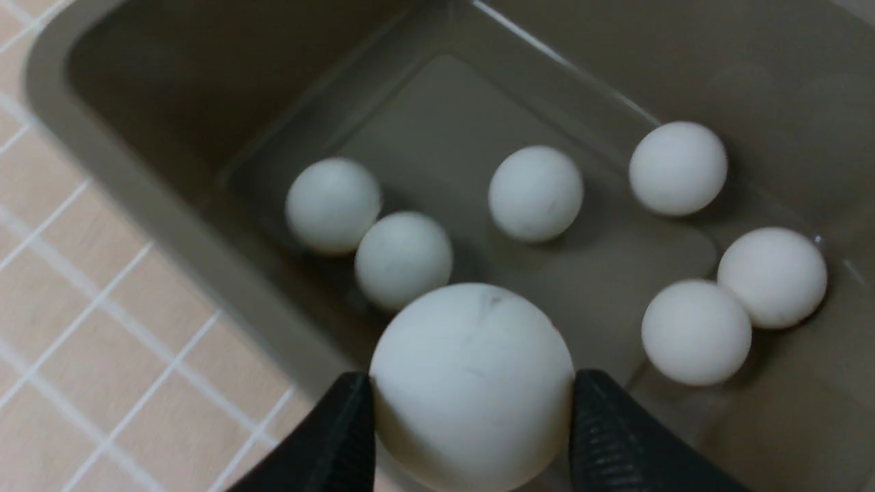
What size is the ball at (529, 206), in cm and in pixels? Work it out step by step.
True size ≈ 4.1 cm
Edges: (514, 237), (557, 150)
Size in the image = √((557 − 514)² + (237 − 150)²) = 97 px
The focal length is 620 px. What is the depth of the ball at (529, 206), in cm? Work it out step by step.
Depth = focal length × true size / size in the image = 620 × 4.1 / 97 = 26.2 cm
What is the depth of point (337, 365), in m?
0.17
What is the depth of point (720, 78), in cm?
27.9
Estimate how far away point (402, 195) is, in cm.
29.0
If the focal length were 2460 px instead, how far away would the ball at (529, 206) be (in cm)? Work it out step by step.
Depth = focal length × true size / size in the image = 2460 × 4.1 / 97 = 104.0 cm
